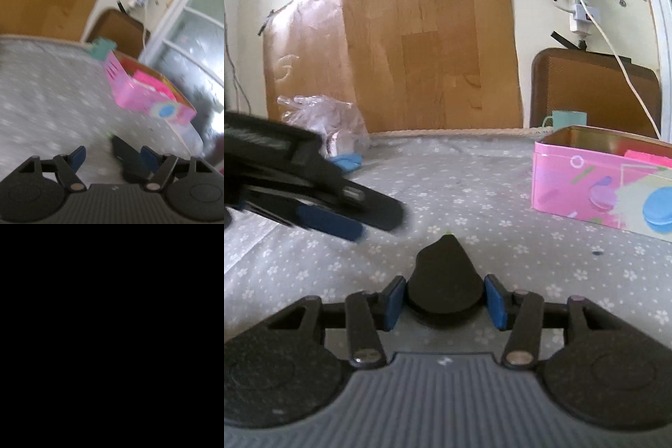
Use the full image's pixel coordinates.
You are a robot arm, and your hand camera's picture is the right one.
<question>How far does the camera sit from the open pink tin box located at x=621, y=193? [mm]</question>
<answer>It's roughly 190 mm from the lens.</answer>
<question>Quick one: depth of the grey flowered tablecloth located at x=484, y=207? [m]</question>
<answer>Roughly 0.259 m.</answer>
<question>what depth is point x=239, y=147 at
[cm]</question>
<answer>Roughly 7.0 cm.</answer>
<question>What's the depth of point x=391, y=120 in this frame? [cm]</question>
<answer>The depth is 57.2 cm.</answer>
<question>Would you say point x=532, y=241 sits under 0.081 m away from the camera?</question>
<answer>no</answer>
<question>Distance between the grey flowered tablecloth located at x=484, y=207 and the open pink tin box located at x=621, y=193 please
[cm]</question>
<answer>About 13.7 cm apart.</answer>
